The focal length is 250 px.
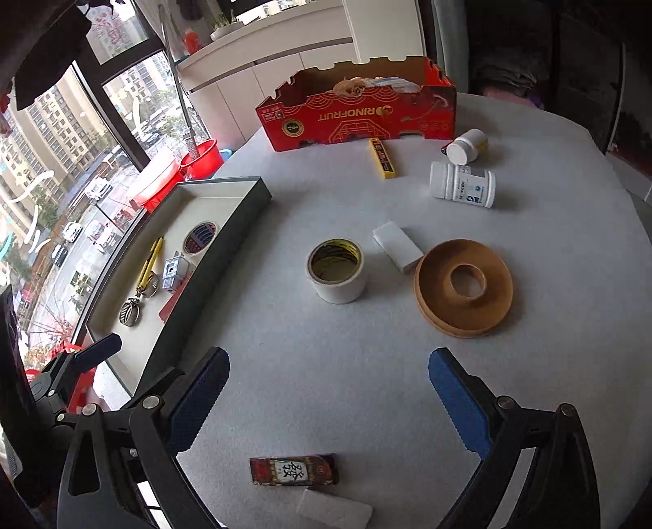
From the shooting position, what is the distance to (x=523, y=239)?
19.0cm

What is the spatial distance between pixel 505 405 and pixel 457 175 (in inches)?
8.32

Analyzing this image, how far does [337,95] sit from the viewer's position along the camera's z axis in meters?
0.270

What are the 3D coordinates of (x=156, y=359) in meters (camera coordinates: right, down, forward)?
(-0.163, 0.077, 0.188)

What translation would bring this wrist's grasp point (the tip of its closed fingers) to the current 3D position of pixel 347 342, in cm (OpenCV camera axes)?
(1.3, 1.2, 5.9)

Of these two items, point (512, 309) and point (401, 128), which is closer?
point (512, 309)

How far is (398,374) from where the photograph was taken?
0.166 m

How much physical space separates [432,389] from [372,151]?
0.295 meters

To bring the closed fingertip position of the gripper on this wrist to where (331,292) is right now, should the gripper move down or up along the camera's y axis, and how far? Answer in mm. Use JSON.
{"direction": "up", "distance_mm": 26}

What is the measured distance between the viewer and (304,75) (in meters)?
0.416

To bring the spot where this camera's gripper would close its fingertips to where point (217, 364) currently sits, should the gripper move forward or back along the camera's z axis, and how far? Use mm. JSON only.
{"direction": "back", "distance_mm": 32}

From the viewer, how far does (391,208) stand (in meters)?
0.248

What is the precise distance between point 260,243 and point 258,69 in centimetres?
122.7

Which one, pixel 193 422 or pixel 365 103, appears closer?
pixel 193 422

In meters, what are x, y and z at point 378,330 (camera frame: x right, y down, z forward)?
(0.038, 0.040, 0.187)

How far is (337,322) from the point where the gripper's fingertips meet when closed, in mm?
70

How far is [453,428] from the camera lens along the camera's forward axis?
135mm

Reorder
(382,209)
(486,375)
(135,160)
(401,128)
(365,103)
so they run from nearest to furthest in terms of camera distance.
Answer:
(486,375) → (382,209) → (365,103) → (401,128) → (135,160)

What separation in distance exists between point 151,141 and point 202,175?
1.611ft

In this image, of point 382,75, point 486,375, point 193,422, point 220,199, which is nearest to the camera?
point 193,422

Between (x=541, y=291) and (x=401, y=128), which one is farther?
(x=401, y=128)

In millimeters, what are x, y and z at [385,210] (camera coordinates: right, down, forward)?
(58, -70, 248)

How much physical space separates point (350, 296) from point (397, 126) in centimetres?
26.2

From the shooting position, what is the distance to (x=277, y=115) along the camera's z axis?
1.013 feet

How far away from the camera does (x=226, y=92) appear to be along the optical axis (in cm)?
106.4

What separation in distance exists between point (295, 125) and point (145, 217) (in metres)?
1.435

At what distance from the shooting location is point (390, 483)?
0.125 metres
